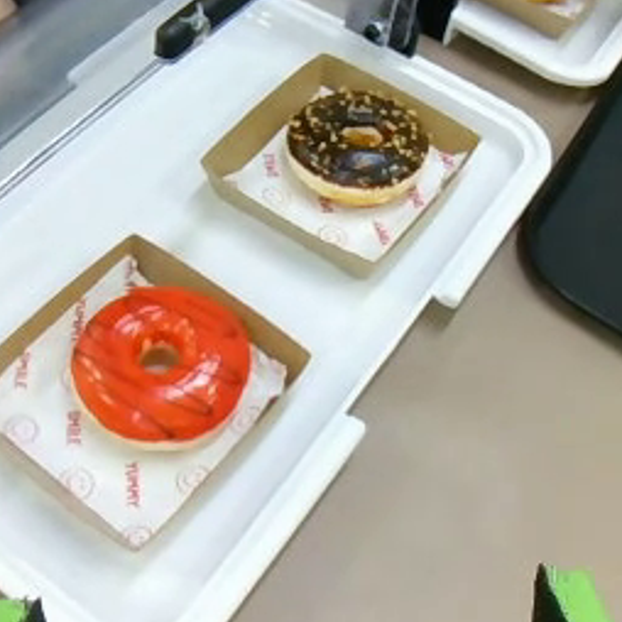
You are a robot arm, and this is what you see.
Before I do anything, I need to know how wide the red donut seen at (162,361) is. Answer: 8.9 centimeters.
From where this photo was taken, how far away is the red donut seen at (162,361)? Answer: 46.6 centimeters.
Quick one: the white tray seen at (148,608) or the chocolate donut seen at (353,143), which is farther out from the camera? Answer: The chocolate donut.
